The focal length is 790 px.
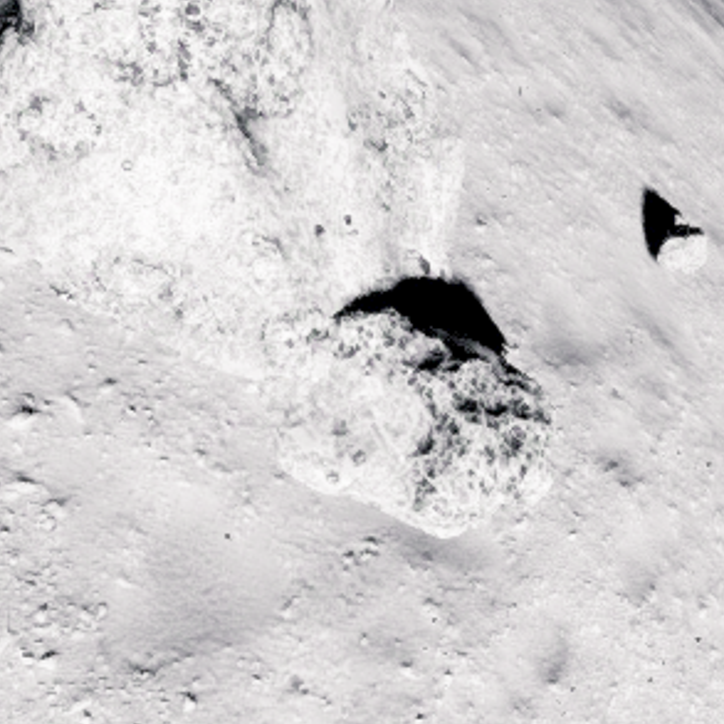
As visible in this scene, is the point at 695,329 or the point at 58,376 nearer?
the point at 58,376

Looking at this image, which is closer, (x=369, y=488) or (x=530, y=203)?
(x=369, y=488)

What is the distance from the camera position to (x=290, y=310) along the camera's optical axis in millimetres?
5052

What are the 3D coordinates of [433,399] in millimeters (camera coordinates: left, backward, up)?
(-509, -5268, -255)

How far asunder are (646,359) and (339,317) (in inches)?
164

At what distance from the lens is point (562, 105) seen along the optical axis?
29.7 ft

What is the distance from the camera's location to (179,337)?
5.01 metres

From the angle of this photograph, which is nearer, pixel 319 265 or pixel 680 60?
pixel 319 265

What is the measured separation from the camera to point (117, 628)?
4166 millimetres

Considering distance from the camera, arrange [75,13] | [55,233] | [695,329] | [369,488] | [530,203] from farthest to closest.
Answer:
[695,329] > [530,203] > [369,488] > [55,233] > [75,13]

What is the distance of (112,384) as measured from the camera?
473 cm

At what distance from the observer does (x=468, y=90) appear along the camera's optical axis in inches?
318

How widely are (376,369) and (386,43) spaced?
8.93 feet

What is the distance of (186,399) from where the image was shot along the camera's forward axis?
194 inches

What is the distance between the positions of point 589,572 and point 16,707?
14.0ft

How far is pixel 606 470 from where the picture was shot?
6940 millimetres

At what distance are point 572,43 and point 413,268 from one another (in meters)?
5.25

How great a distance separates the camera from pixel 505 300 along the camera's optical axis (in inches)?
278

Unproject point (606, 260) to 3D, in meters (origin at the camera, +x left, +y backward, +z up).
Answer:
(-2.68, -8.30, 1.09)

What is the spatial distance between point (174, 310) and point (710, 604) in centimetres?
554

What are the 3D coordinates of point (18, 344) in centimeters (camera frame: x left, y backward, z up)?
(179, -453, 8)

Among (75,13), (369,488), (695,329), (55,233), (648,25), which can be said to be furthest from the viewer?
(648,25)

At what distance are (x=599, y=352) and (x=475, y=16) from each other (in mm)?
4016
